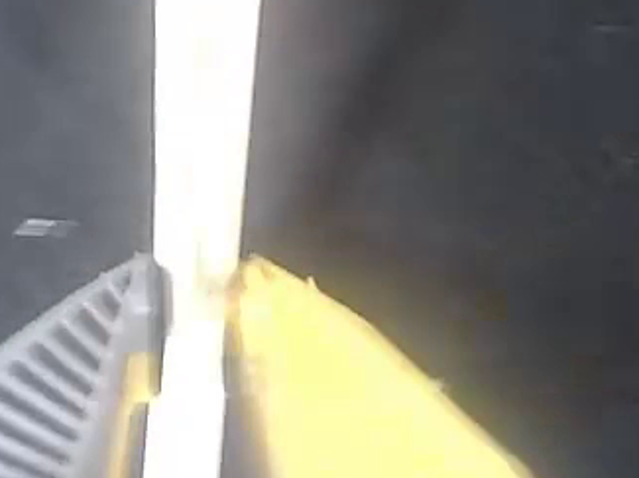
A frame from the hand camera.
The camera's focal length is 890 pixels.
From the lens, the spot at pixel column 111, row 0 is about 167 millimeters away.
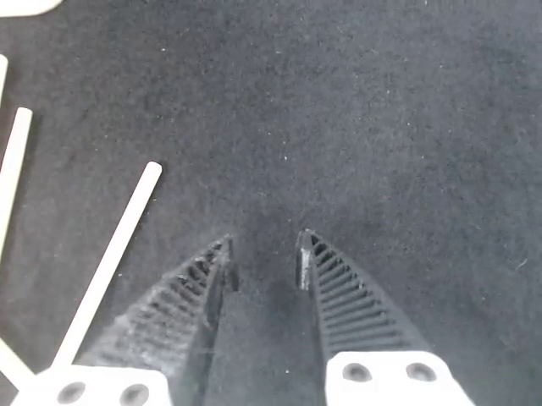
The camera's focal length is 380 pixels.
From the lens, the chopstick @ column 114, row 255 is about 149 millimeters away.
